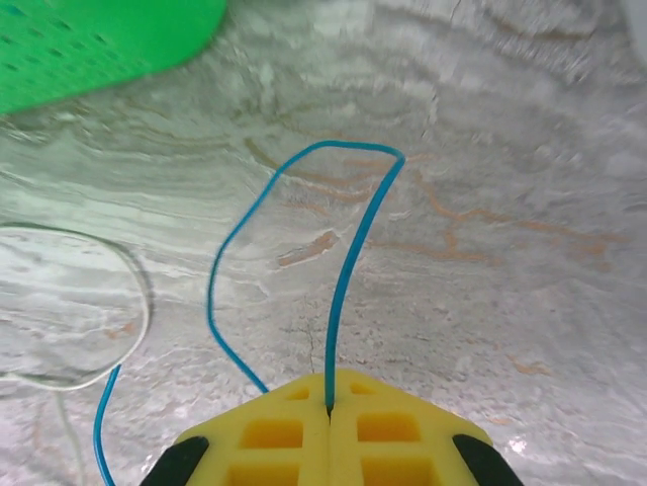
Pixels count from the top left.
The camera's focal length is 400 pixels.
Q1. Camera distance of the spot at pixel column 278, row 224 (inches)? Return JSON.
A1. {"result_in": 5.9}

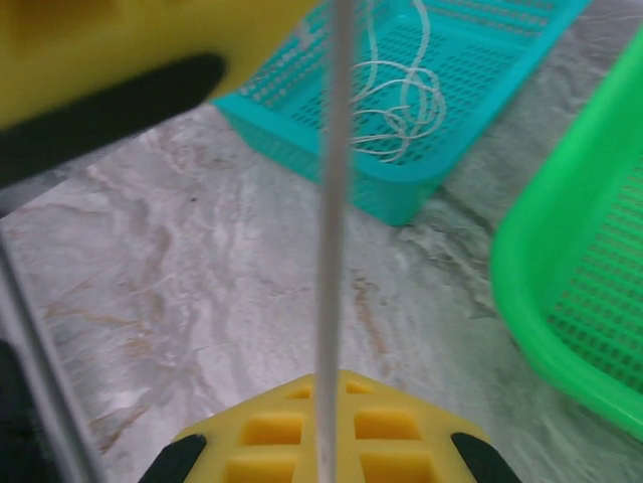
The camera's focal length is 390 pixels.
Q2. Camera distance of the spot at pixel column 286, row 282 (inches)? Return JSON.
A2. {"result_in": 12.4}

